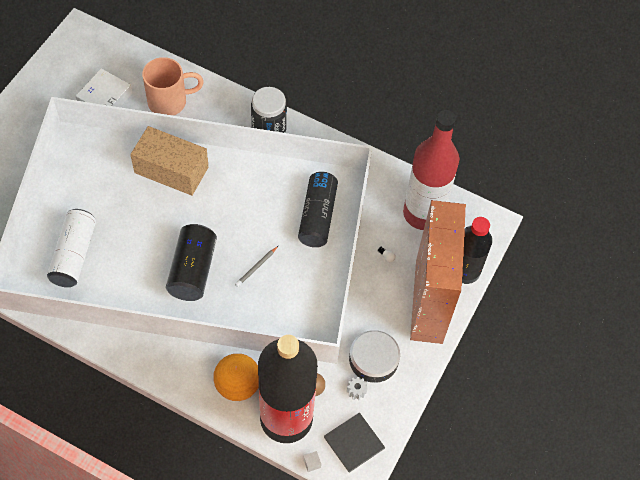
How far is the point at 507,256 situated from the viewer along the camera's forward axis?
8.794 feet

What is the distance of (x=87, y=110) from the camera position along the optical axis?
6.465ft

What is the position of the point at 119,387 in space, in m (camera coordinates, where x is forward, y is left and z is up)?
(2.477, 0.469, -0.345)

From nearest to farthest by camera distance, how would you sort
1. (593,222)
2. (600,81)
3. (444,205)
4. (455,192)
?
(444,205) → (455,192) → (593,222) → (600,81)

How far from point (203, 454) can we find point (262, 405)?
0.823m

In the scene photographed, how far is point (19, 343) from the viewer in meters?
2.521

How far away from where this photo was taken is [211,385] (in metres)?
1.779

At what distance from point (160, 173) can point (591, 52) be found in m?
1.567

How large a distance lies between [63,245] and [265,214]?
0.364 meters

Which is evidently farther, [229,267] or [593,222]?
[593,222]

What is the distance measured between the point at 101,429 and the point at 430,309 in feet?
3.399

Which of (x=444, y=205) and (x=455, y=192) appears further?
(x=455, y=192)

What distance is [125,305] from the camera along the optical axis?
72.45 inches

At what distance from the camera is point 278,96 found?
1.952m

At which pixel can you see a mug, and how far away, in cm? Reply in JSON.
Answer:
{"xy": [163, 78], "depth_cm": 204.7}

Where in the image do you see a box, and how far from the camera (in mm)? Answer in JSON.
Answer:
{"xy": [438, 272], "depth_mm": 1656}

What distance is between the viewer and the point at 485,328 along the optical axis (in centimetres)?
258.3

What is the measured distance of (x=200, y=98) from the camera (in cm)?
206.0

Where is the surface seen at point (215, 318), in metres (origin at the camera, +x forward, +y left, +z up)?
(1.834, 0.181, -0.136)
